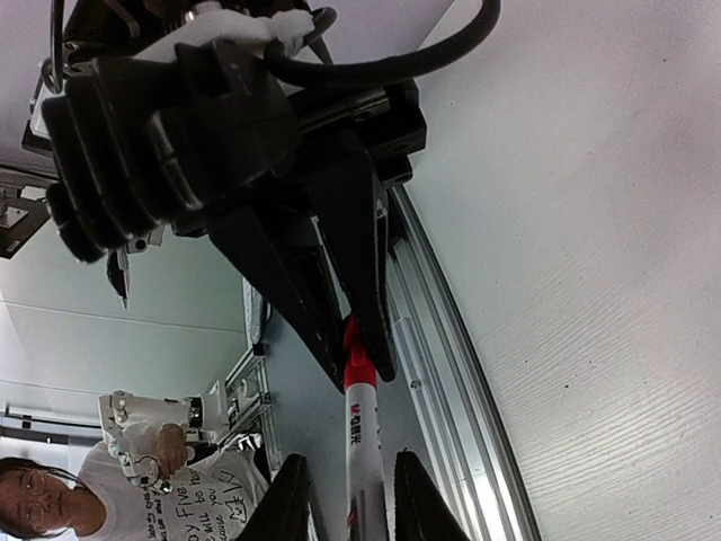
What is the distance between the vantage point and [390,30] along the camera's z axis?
1.731ft

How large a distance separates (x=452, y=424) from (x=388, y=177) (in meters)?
0.316

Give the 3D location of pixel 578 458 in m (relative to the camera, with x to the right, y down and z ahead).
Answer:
(0.193, 0.160, 0.266)

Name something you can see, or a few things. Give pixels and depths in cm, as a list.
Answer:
- barrel (366, 475): 9.3 cm
- printed white shirt (194, 503): 81.6 cm
- red cap (361, 356): 13.3 cm

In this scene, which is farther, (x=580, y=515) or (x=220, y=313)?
(x=220, y=313)

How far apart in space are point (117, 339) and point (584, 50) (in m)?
2.111

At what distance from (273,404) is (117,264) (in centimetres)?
41.9

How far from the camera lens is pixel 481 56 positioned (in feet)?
1.393

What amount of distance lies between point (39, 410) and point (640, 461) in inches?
137.59

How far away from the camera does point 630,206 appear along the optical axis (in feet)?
0.861

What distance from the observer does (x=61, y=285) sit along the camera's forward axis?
134.9 cm

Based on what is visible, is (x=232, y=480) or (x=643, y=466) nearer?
(x=643, y=466)

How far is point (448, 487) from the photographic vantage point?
1.206ft

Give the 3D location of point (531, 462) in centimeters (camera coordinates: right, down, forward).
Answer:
(16.6, 17.8, 30.5)

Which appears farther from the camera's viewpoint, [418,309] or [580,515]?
[418,309]

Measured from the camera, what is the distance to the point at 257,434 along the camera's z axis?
35.65 inches

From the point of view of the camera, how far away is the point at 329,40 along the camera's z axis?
1.720ft

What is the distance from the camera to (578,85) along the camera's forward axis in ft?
1.013
